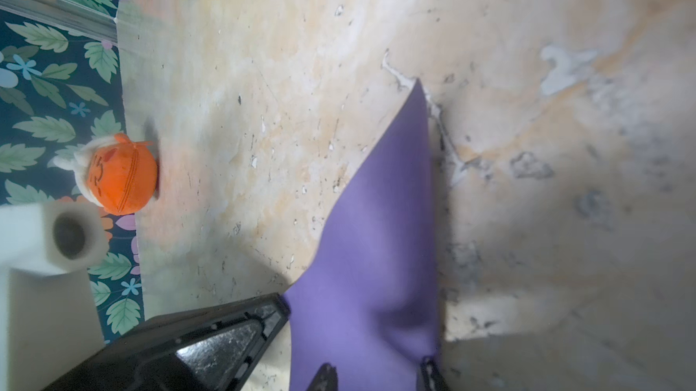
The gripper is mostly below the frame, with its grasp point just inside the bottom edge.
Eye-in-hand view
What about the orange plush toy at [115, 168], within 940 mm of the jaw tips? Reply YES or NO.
YES.
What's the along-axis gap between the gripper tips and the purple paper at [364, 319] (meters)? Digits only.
0.023
